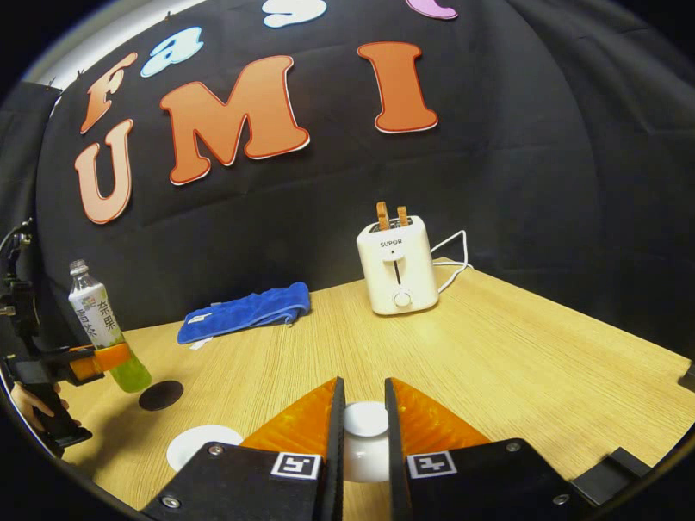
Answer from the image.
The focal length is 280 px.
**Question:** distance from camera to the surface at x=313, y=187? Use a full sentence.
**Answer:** The distance between the lens and the surface at x=313, y=187 is 69.3 cm.

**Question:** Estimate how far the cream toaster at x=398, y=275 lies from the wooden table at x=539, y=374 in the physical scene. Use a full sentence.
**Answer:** A straight line from the wooden table at x=539, y=374 to the cream toaster at x=398, y=275 would be 30.6 cm long.

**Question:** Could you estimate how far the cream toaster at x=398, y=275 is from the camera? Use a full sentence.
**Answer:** The camera's distance to the cream toaster at x=398, y=275 comes out to 48.5 cm.

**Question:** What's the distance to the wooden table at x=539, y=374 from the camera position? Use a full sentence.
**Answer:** Along the camera's viewing axis, the wooden table at x=539, y=374 is 23.1 cm out.

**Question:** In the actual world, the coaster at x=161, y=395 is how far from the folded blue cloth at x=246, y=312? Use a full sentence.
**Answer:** The real-world distance between the coaster at x=161, y=395 and the folded blue cloth at x=246, y=312 is approximately 34.7 cm.

